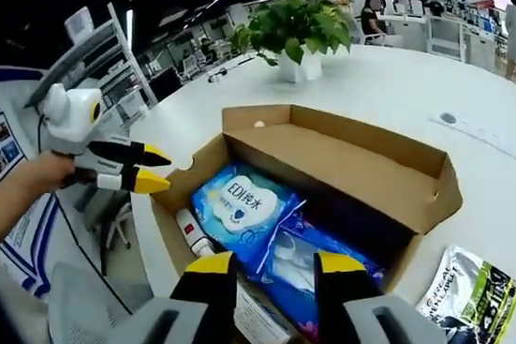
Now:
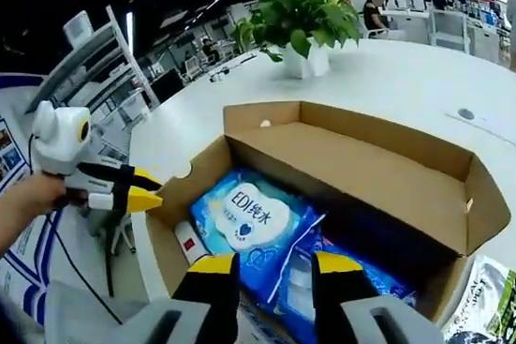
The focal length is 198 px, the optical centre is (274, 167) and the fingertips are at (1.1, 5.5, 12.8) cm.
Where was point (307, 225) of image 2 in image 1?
[290, 208]
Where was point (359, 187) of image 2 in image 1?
[338, 180]
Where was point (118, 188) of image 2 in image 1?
[127, 169]
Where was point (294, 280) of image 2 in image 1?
[278, 254]
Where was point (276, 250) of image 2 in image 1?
[265, 231]
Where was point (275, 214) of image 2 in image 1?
[265, 201]
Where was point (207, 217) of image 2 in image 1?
[205, 205]
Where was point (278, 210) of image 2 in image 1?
[267, 198]
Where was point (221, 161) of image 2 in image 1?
[219, 156]
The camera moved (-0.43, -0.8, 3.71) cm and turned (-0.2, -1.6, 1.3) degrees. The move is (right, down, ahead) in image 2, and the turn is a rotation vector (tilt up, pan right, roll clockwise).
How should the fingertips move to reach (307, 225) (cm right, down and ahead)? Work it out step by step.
In image 1: (290, 208)
Lens distortion: small
Without the rotation = (290, 208) rotated by (0.2, 1.6, -1.3) degrees = (296, 207)
Disparity in y = 207 - 225 = -18 px
Pixels from centre = 207 - 167 = 40 px
Depth = (focal length * move down - pixels from centre * move ahead) / disparity = (198 * (-0.8) - 40 * 3.71) / (-18) = (-158.4 - 148.4) / (-18) = -306.8 / (-18) = 17.0 cm
Right of the camera ≈ 3.0 cm
Down from the camera ≈ 5.2 cm
Offset = (right, down, depth) - fingertips = (3.0, 5.2, 17.0) - (1.1, 5.5, 12.8) = (1.9, -0.3, 4.2) cm
Would closing now pinch that exact spot? no
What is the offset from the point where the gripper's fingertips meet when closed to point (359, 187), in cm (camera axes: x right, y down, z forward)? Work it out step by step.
In image 1: (338, 180)
Lens distortion: too large to triangulate
Depth by eye ≈ 14.0 cm
Right of the camera ≈ 6.4 cm
Down from the camera ≈ 1.6 cm
Offset = (right, down, depth) - fingertips = (6.4, 1.6, 14.0) - (1.1, 5.5, 12.8) = (5.3, -3.9, 1.2) cm
Would closing now pinch that exact spot? no
